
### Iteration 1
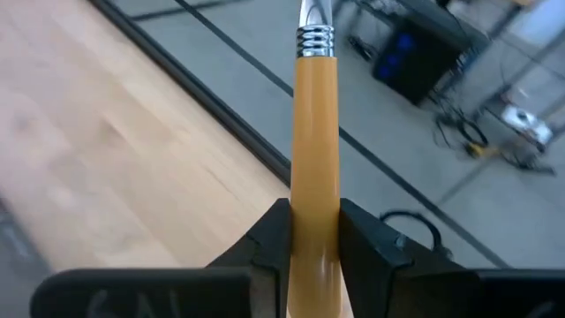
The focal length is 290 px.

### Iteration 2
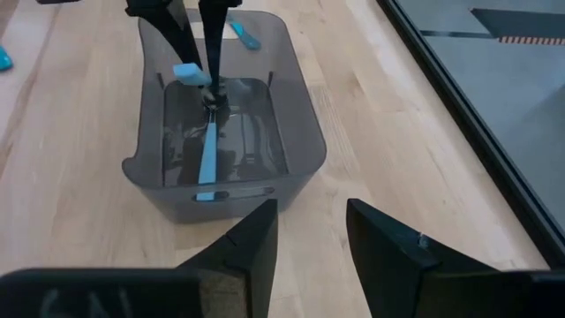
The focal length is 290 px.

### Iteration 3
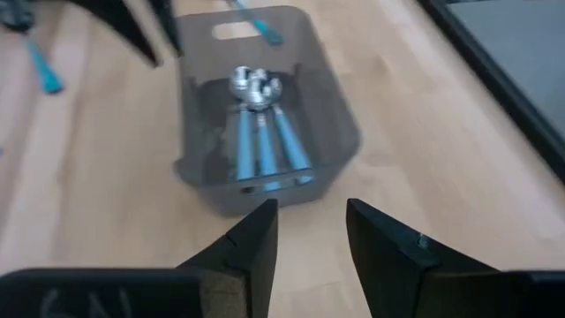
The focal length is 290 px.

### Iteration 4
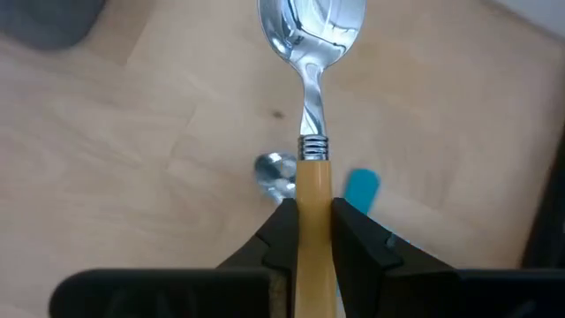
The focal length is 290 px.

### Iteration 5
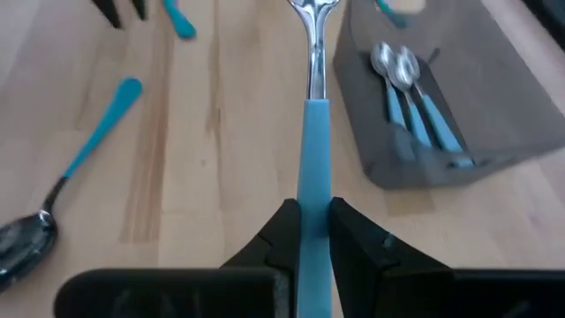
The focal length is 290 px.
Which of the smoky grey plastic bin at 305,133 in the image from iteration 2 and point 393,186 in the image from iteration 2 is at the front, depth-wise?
The smoky grey plastic bin at 305,133 in the image from iteration 2.
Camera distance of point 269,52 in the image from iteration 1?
2.09 m.
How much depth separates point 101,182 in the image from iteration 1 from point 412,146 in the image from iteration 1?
1.68 m.
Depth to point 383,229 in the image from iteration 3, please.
0.08 m.
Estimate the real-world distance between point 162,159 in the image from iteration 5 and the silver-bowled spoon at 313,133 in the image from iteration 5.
0.18 m.
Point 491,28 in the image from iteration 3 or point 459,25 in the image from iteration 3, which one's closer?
Point 459,25 in the image from iteration 3.
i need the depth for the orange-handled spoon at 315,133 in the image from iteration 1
0.09 m.
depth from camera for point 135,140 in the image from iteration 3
0.30 m.
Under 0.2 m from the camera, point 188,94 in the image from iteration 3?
No.
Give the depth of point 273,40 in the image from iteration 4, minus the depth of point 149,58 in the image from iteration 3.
-0.11 m.
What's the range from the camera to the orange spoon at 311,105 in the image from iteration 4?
0.11 m.
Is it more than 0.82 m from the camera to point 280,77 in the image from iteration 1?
Yes.
